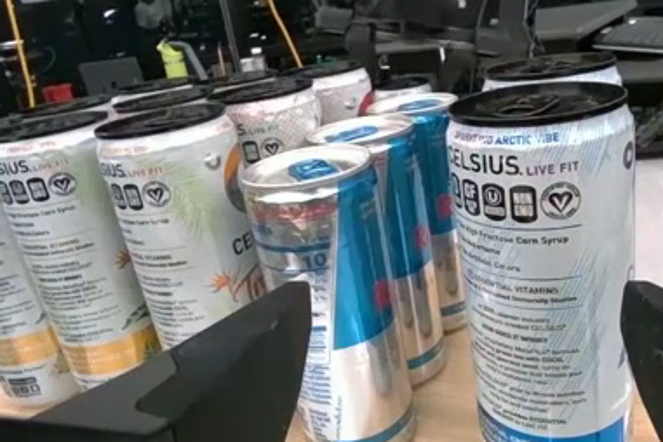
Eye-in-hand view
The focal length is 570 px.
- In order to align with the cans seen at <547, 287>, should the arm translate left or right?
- right
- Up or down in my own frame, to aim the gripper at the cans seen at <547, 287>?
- down
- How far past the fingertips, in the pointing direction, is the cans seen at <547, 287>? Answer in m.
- about 0.052 m
